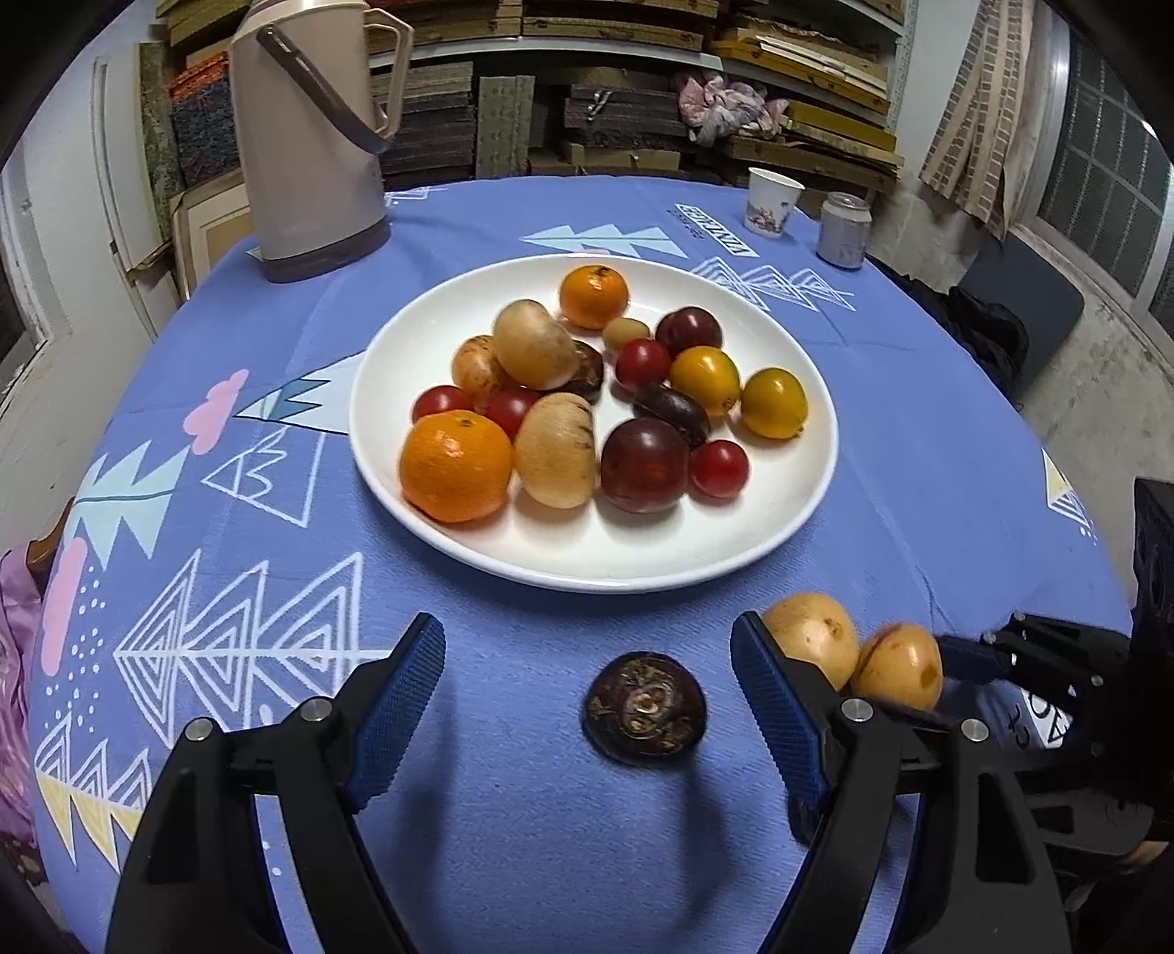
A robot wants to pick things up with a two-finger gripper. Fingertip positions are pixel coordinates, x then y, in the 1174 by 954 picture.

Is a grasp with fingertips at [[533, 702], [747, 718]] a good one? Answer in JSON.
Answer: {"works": true}

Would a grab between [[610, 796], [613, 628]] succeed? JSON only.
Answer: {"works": false, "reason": "blocked"}

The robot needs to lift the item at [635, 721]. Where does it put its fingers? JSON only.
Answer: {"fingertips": [[547, 692], [735, 720]]}

